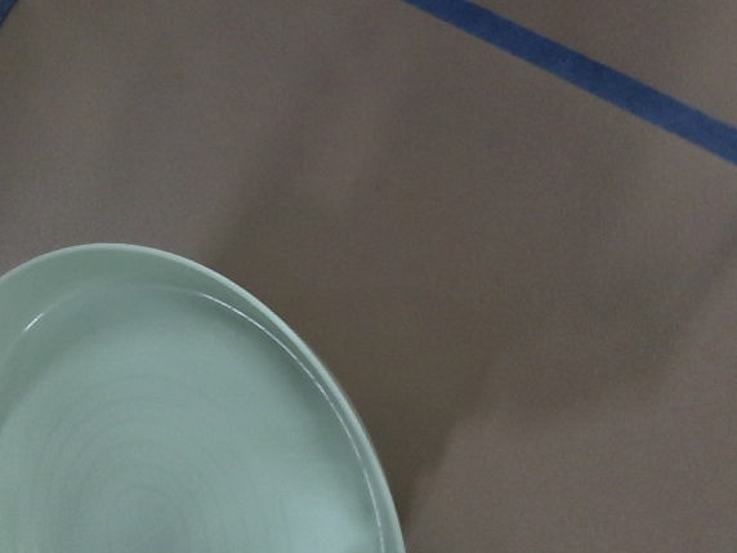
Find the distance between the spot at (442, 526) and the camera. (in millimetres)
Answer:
Looks like 200 mm.
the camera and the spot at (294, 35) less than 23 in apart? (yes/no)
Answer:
Yes
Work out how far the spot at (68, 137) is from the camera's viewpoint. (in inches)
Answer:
About 10.0 in.
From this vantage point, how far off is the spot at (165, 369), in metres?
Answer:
The spot at (165, 369) sits about 0.201 m away.
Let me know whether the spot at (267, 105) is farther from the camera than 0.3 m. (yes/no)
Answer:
No
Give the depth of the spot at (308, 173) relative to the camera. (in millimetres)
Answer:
Depth: 225 mm.
